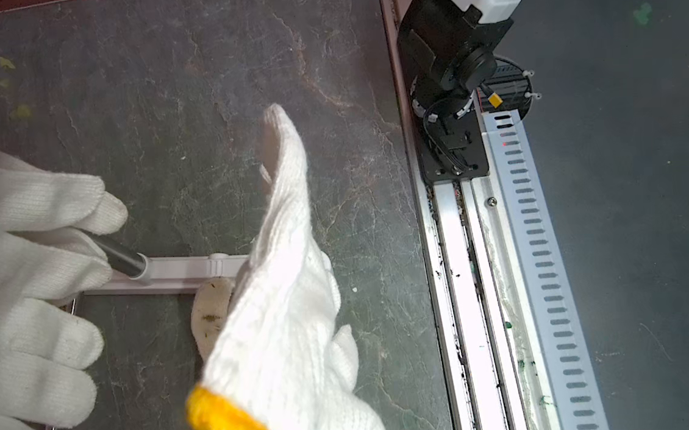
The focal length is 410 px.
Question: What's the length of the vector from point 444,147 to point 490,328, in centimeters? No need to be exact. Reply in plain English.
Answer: The direct distance between point 444,147 and point 490,328 works out to 18 centimeters.

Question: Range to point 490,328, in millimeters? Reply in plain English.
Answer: Point 490,328 has a depth from the camera of 432 millimeters.

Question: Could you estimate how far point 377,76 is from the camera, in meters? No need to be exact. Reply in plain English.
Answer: From where the picture was taken, point 377,76 is about 0.53 meters away.

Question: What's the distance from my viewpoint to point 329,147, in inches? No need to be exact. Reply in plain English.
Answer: The camera is separated from point 329,147 by 20 inches.

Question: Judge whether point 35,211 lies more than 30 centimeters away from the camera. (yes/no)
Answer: no

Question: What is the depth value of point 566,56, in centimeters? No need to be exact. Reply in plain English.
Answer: The estimated depth of point 566,56 from the camera is 53 centimeters.

